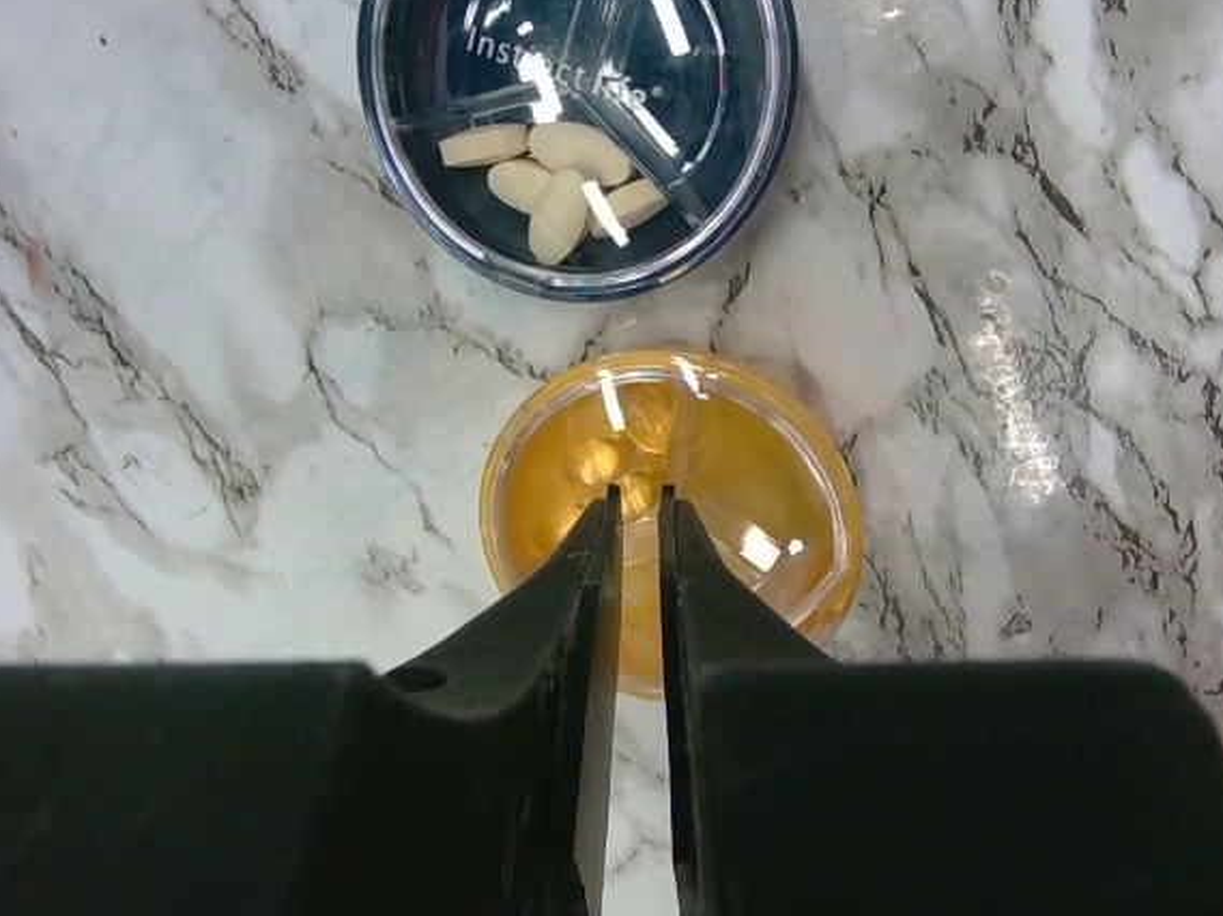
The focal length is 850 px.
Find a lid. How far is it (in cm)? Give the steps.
Pixel: (620, 11)
Opposite edges: (364, 91), (794, 91)
Size in pixels = 794 − 364 = 430 px
True size ≈ 7.3 cm
Depth = focal length × true size / size in pixels = 850 × 7.3 / 430 = 14.4 cm
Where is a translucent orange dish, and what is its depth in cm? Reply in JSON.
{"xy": [650, 420], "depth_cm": 16.4}
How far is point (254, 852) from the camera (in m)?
0.032
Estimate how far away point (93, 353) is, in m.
0.196
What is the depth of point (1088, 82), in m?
0.139
